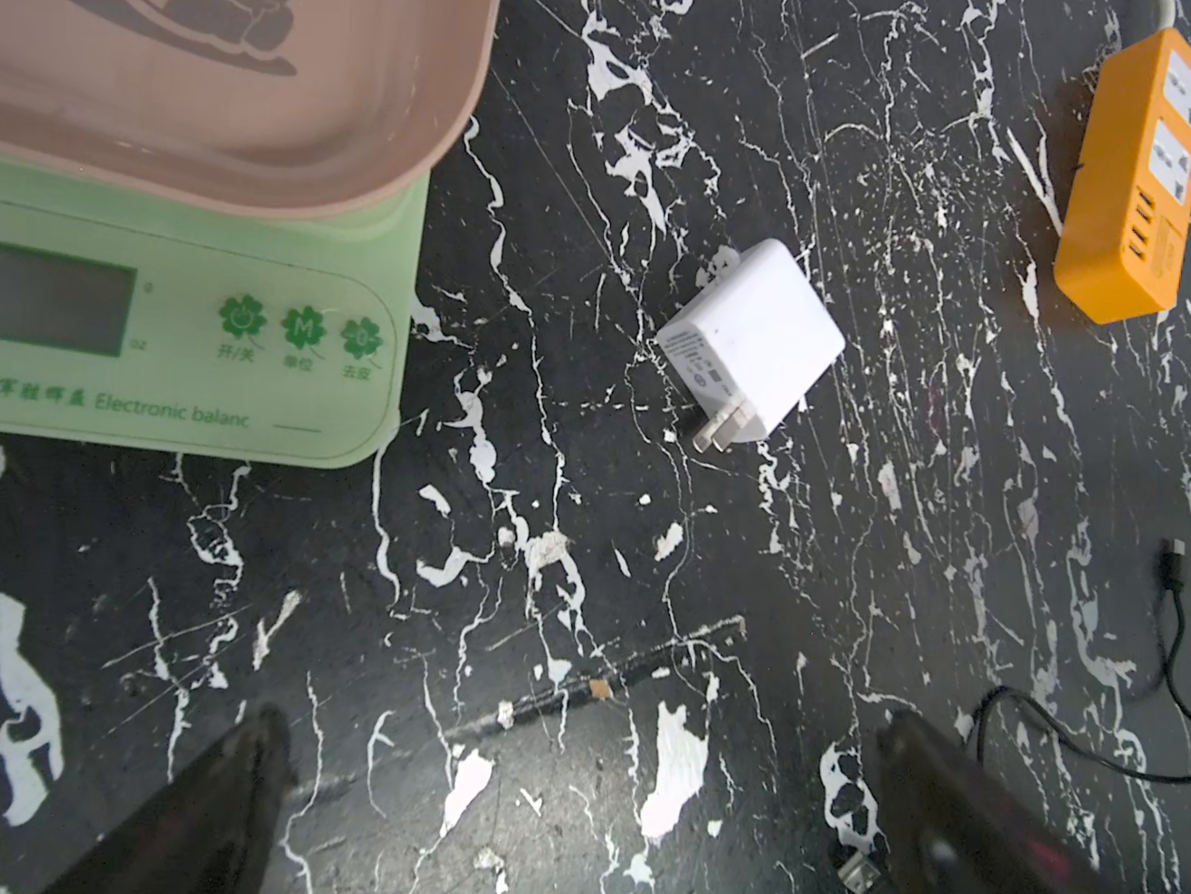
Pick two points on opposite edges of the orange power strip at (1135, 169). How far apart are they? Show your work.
Physical size ≈ 15.8 cm
Opposite edges: (1109, 322), (1159, 32)
Size in the image = √((1159 − 1109)² + (322 − 32)²) = 294 px
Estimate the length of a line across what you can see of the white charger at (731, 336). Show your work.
Physical size ≈ 5.1 cm
Opposite edges: (695, 298), (796, 404)
Size in the image = √((796 − 695)² + (404 − 298)²) = 146 px
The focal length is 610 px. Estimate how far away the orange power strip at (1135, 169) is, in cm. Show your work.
Depth = focal length × physical size / size in the image = 610 × 15.8 / 294 = 32.8 cm
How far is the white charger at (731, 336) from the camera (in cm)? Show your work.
Depth = focal length × physical size / size in the image = 610 × 5.1 / 146 = 21.3 cm
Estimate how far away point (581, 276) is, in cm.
22.3
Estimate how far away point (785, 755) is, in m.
0.233
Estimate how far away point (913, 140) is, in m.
0.297
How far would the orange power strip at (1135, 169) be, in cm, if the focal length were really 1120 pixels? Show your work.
Depth = focal length × physical size / size in the image = 1120 × 15.8 / 294 = 60.2 cm
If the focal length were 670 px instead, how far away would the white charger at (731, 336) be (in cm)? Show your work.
Depth = focal length × physical size / size in the image = 670 × 5.1 / 146 = 23.4 cm
